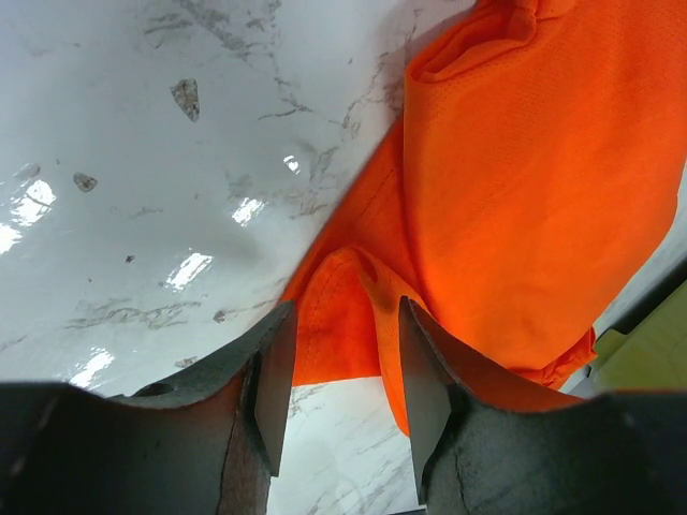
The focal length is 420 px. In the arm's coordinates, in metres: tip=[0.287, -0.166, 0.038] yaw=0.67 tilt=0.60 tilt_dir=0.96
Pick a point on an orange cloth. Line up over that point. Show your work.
Orange cloth: pixel (519, 195)
Where the gripper would land: (309, 270)
Gap right in the image ≈ 0.099 m
Gap up in the image ≈ 0.009 m
Image right, in the arm's axes = (cos(yaw), sin(yaw)) = (cos(0.67), sin(0.67)) = (0.784, 0.621)
Image up, in the arm's axes = (-sin(yaw), cos(yaw)) = (-0.621, 0.784)
Move = gap right × image right + gap up × image up = 0.099 × (0.784, 0.621) + 0.009 × (-0.621, 0.784) = (0.072, 0.069) m
Target = tip + move = (0.287, -0.166) + (0.072, 0.069) = (0.359, -0.097) m
Distance to move = √(0.072² + 0.069²) = 0.100 m
Lined up already (within 0.02 m)? 0.100 ≥ 0.02, so no
